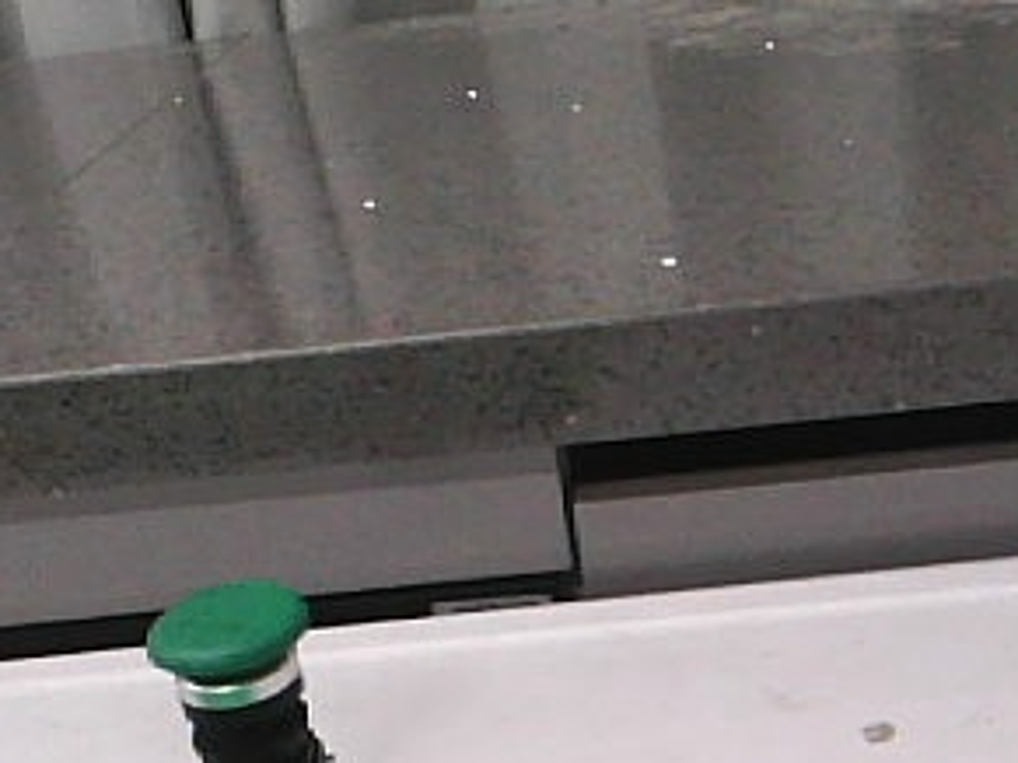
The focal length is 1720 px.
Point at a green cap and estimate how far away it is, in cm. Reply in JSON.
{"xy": [229, 631], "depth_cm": 40.2}
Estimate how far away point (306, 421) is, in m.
0.527
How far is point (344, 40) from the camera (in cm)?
101.2
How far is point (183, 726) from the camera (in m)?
0.518
